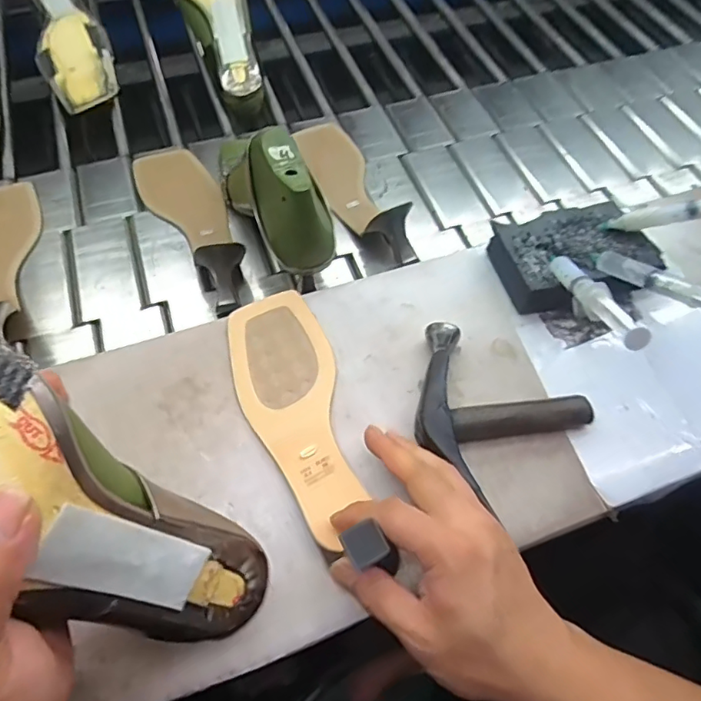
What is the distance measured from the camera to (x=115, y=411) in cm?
39.7

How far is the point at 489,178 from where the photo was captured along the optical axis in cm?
63.1

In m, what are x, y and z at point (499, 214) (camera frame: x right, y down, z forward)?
(0.169, -0.155, 0.611)

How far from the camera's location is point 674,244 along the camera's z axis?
0.526 meters

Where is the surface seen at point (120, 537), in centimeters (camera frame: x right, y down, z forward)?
(-10.0, 8.1, 23.3)

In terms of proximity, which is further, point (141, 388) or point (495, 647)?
point (141, 388)

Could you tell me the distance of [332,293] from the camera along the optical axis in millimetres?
473

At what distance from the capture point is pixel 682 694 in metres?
0.310

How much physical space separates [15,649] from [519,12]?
3.277 feet

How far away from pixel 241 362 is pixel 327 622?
0.198 meters

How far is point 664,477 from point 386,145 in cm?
46.9

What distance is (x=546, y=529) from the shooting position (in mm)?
376

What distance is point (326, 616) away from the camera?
0.344m

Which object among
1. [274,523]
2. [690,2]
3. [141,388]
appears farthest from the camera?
[690,2]

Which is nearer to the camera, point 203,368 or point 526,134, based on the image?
point 203,368

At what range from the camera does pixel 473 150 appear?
658mm

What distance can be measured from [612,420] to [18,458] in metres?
0.392

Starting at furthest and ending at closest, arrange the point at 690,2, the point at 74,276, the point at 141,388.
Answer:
the point at 690,2 > the point at 74,276 > the point at 141,388

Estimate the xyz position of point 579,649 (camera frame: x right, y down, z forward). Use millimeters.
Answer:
(126, 165, 296)

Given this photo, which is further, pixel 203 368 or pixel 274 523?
pixel 203 368

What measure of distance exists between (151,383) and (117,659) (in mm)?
185

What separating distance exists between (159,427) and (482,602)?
0.250m

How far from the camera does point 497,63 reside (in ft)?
2.588
